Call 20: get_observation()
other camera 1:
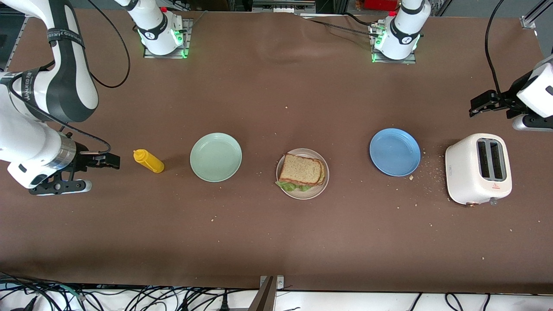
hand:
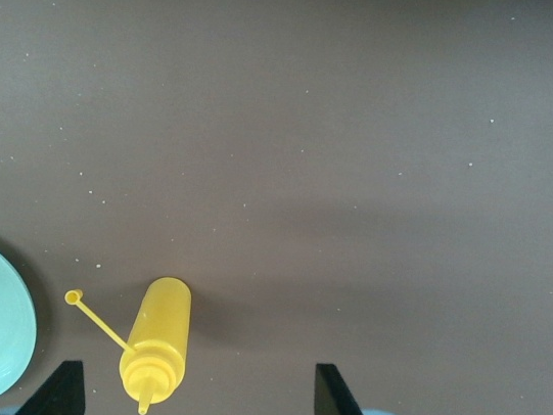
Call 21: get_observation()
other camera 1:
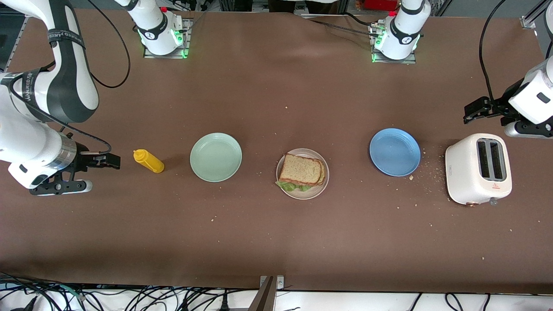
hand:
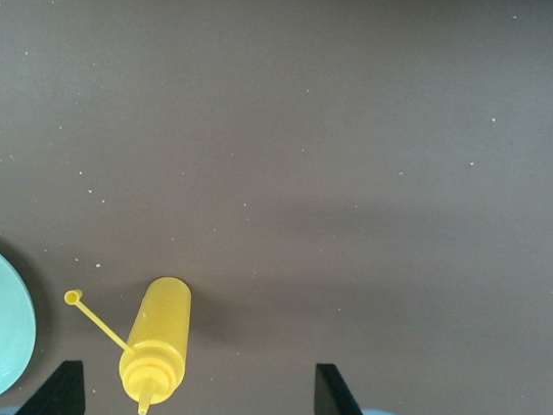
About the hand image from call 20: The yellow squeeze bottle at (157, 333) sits 0.145 m from the gripper's fingertips.
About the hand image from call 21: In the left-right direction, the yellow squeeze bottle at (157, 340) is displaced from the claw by 0.042 m left.
